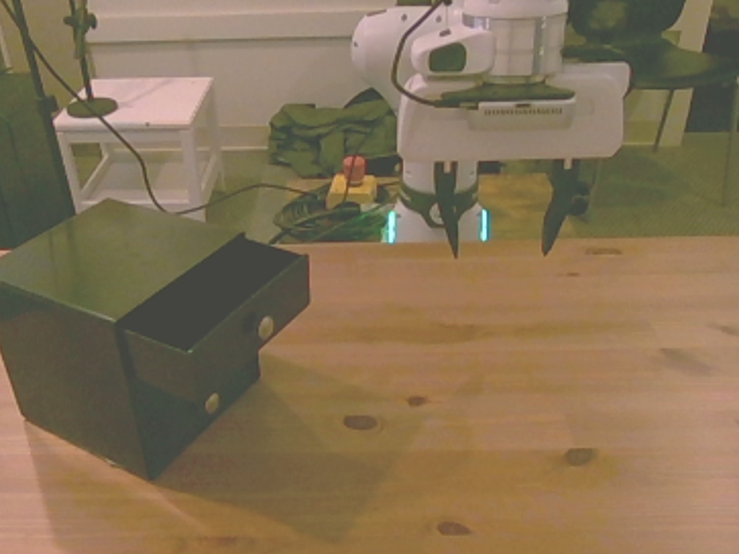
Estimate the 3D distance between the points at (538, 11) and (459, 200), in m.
0.179
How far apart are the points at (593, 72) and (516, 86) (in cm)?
7.0
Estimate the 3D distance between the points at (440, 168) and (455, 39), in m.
0.112
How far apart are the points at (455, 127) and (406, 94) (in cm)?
5.2
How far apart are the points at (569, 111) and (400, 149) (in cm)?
14.9
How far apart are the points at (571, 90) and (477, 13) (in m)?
0.106
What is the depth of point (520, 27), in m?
0.632
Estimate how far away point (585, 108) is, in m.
0.687
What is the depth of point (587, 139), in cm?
69.6
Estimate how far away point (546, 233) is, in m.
0.752
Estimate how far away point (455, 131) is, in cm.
70.0
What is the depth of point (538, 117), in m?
0.690
